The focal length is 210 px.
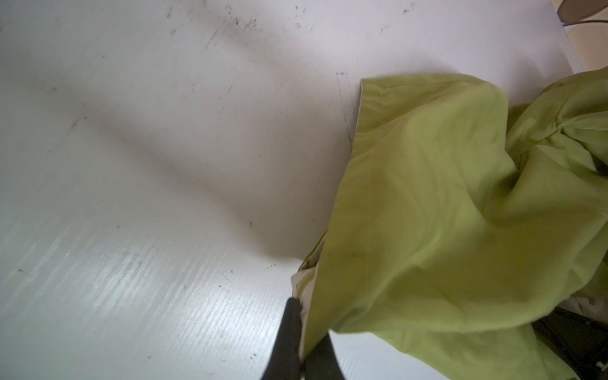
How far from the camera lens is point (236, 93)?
0.155m

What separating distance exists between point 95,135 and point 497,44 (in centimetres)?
46.5

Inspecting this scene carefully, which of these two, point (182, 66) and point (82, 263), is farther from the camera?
point (182, 66)

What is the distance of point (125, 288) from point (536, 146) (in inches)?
16.21

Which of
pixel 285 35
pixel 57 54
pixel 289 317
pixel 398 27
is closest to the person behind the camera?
pixel 289 317

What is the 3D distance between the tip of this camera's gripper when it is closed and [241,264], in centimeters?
7.6

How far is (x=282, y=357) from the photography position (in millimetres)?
62

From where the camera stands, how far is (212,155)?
0.149 m

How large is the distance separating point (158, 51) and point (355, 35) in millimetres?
163

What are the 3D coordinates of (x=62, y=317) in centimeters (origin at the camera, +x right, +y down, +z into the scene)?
(-13.5, 6.6, 11.8)

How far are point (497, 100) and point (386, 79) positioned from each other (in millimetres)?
123

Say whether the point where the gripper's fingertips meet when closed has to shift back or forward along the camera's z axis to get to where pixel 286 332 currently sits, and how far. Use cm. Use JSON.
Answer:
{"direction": "back", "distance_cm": 2.2}

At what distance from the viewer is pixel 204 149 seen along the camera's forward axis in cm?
14.7

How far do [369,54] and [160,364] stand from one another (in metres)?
0.283

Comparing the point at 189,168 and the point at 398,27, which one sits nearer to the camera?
the point at 189,168

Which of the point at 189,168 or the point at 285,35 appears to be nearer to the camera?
the point at 189,168

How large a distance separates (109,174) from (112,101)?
4.1cm

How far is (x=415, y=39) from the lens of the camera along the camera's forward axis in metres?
0.229

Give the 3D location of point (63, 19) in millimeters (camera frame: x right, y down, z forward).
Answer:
(-137, -91, 120)

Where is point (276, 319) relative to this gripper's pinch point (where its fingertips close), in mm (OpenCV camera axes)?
(-21, 44, 71)

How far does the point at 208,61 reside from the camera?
149 millimetres

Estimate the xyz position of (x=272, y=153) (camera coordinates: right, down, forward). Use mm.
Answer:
(-25, -27, 165)

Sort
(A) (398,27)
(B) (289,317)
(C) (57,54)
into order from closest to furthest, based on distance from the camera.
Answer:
(B) (289,317) → (C) (57,54) → (A) (398,27)

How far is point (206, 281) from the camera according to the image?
14.6cm

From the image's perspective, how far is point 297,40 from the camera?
0.175m

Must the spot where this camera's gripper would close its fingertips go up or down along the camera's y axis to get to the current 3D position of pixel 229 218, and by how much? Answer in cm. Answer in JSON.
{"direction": "up", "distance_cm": 3.2}

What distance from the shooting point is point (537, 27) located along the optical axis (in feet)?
1.158
